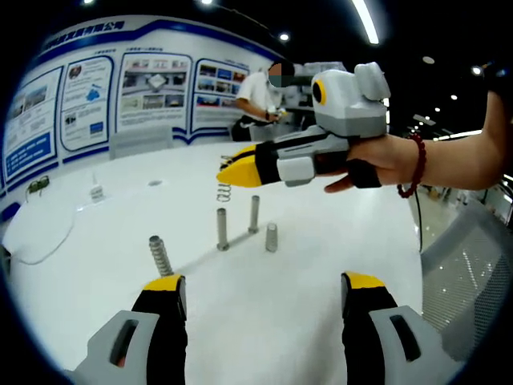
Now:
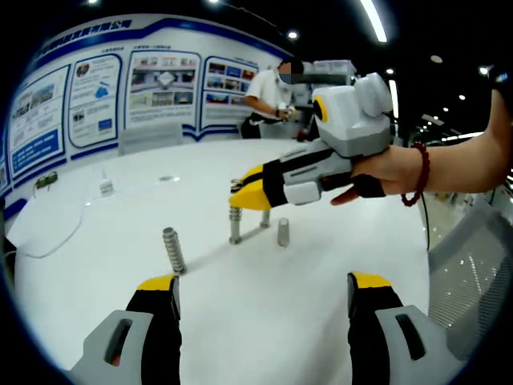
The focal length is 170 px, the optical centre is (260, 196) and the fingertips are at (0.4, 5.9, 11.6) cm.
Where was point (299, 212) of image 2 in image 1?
[288, 214]
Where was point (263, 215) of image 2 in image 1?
[251, 218]
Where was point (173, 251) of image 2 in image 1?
[160, 259]
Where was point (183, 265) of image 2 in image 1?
[171, 273]
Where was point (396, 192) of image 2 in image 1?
[392, 182]
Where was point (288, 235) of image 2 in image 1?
[277, 240]
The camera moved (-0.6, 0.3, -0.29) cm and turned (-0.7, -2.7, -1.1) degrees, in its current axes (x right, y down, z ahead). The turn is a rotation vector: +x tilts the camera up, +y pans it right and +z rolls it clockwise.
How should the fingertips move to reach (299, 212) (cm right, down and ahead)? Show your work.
Same point in image 1: (288, 214)
Lens distortion: small
Corrected for the turn = (288, 214) rotated by (0.7, 2.7, 1.1) degrees = (296, 213)
Parallax in x = 296 - 299 = -3 px, too small to triangulate
Estimated depth ~ 31.5 cm
Right of the camera ~ 7.4 cm
Down from the camera ~ 2.9 cm
Offset = (right, down, depth) - fingertips = (7.4, 2.9, 31.5) - (0.4, 5.9, 11.6) = (7.0, -3.0, 19.9) cm
Between the fingers? no
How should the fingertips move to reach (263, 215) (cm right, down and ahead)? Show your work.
Same point in image 1: (251, 218)
Lens distortion: small
Corrected for the turn = (251, 218) rotated by (0.7, 2.7, 1.1) degrees = (259, 216)
Parallax in x = 259 - 263 = -4 px, too small to triangulate
Estimated depth ~ 25.6 cm
Right of the camera = (x - centre x) * depth / focal length = (263 - 260) * 25.6 / 170 = 0.5 cm
Down from the camera = (y - centre y) * depth / focal length = (215 - 196) * 25.6 / 170 = 2.9 cm
Offset = (right, down, depth) - fingertips = (0.5, 2.9, 25.6) - (0.4, 5.9, 11.6) = (0.1, -3.0, 14.0) cm
Between the fingers? no
